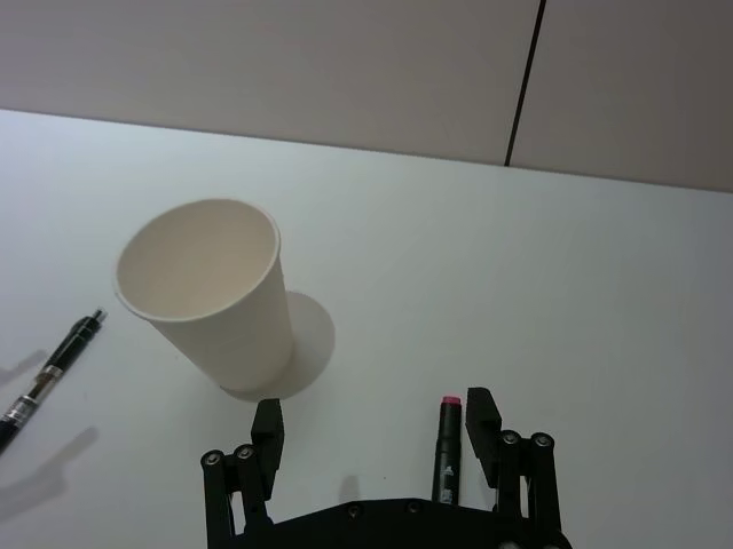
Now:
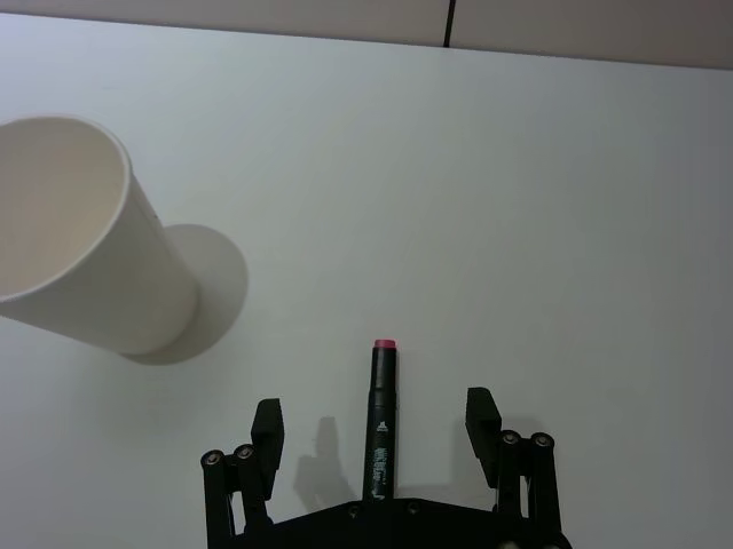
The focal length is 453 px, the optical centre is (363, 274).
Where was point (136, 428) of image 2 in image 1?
hidden
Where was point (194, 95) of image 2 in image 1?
[299, 193]
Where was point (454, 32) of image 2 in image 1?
[513, 153]
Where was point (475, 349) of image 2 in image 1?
[531, 415]
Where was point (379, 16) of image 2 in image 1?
[453, 141]
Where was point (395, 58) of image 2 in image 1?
[464, 173]
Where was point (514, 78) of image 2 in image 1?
[566, 192]
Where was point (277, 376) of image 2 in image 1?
[354, 422]
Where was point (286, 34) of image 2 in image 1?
[377, 151]
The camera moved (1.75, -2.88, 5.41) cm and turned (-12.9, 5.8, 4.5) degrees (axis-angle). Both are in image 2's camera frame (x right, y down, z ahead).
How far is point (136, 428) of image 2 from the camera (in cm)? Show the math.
In image 1: hidden, so can't triangulate
Depth by eye ≈ 25.3 cm
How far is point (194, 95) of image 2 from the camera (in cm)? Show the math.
In image 1: (299, 193)
Lens distortion: small
Corrected for the turn = (299, 193) rotated by (12.9, -5.8, -4.5) degrees = (234, 86)
Disparity in x = 234 − 194 = 40 px
Pixels from centre = 234 − 363 = -129 px
Depth = (focal length × move right − pixels from centre × move ahead) ÷ disparity = (453 × 1.75 − (-129) × 5.41) ÷ 40 = (792.75 − (-697.89)) ÷ 40 = 1490.64 ÷ 40 = 37.3 cm
